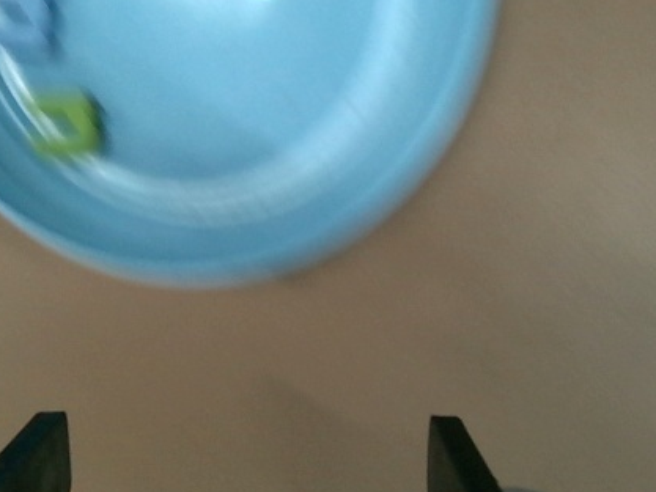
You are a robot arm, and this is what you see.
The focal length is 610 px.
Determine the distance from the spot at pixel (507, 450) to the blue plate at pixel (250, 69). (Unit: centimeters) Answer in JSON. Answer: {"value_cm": 17.7}
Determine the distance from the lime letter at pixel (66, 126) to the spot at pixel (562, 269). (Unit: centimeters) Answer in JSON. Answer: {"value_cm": 18.7}
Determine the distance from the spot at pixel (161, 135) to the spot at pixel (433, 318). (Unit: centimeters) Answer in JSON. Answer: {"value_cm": 12.3}
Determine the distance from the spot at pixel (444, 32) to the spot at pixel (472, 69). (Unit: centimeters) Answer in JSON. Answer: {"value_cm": 1.6}
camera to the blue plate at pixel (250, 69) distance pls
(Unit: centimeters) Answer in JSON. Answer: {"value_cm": 21.1}
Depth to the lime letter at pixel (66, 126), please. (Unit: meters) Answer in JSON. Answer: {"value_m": 0.212}
